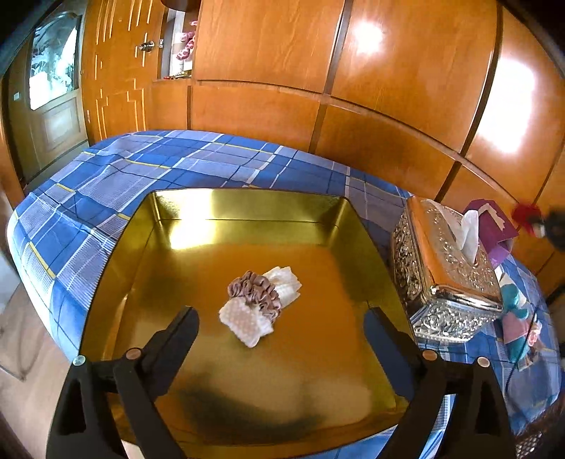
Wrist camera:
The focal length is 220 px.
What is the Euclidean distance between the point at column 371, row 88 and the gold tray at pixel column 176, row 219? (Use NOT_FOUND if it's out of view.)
Approx. 48.6 cm

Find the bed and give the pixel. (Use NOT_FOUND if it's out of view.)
NOT_FOUND

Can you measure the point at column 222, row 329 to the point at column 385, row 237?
Approx. 27.6 cm

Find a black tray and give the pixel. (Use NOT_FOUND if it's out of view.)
NOT_FOUND

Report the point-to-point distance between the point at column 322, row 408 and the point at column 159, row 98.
Approx. 84.2 cm

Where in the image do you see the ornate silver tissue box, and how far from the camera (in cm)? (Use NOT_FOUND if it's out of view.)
column 445, row 272, 15.2 cm

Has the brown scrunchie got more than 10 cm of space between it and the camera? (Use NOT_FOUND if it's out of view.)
Yes

